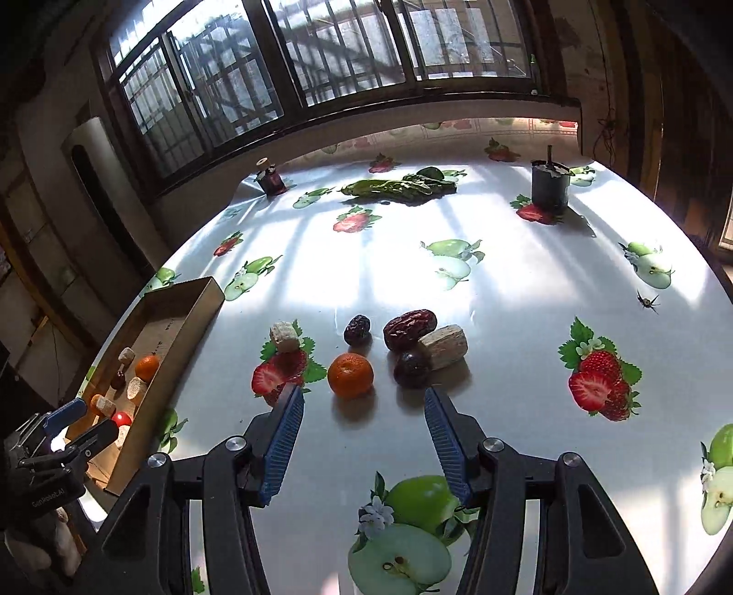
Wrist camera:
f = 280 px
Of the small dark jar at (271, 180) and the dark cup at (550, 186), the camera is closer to the dark cup.
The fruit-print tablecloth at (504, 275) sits 24.6cm from the camera.
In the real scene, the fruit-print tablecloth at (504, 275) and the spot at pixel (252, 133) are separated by 160.0cm, point to point.
